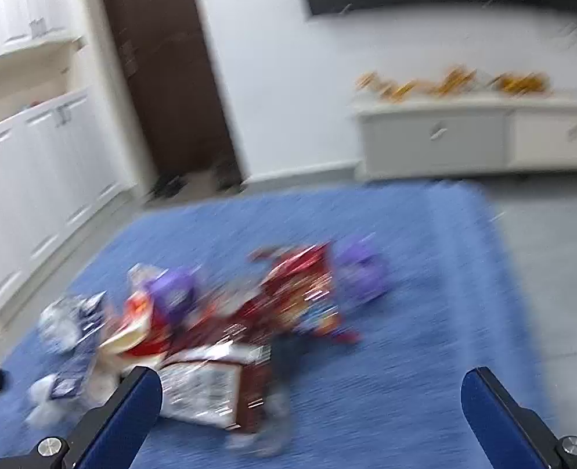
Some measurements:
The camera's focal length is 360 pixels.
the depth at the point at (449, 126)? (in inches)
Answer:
49.4 in
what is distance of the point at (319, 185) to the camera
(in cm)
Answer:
172.4 cm
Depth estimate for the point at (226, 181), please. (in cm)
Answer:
204.9 cm
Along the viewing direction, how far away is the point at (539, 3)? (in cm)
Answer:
104.7 cm
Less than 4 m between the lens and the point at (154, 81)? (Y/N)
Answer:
Y
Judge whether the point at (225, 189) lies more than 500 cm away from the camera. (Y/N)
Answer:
N
